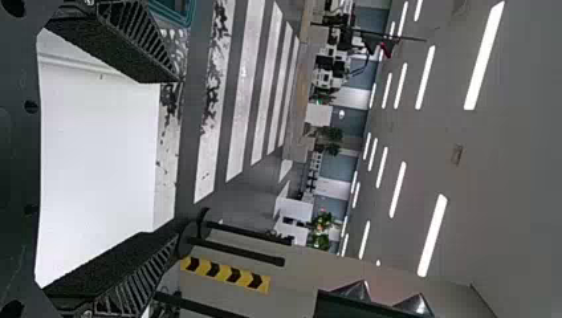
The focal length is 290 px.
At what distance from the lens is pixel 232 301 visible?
95.89 inches

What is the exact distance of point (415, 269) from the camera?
14.284 ft

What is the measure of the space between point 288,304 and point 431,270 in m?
2.43

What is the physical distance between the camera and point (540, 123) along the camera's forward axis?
2.32m

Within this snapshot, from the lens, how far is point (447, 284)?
2781 mm

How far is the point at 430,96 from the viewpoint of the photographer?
17.360 ft

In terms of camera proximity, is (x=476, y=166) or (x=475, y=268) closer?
(x=475, y=268)

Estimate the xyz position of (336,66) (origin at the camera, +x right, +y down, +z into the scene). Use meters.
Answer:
(1.745, -2.897, 9.146)

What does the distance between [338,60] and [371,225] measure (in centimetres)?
522.6

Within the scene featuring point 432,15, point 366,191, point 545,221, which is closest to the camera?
point 545,221

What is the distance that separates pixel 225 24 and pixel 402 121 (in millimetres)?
5757

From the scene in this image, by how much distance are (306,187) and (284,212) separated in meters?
7.27

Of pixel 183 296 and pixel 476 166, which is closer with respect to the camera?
pixel 183 296

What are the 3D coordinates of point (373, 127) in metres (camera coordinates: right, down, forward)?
(3.728, -1.212, 11.660)

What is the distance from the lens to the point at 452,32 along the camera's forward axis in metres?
4.76

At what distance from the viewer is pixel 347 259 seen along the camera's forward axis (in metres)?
2.98

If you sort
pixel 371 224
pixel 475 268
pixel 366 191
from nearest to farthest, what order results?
pixel 475 268
pixel 371 224
pixel 366 191

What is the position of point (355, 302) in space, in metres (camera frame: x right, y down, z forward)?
(0.415, 0.809, 1.589)

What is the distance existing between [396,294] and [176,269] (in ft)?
6.28

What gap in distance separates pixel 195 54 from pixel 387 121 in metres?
7.98

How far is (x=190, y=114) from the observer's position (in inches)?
85.86

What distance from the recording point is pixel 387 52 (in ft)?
19.23
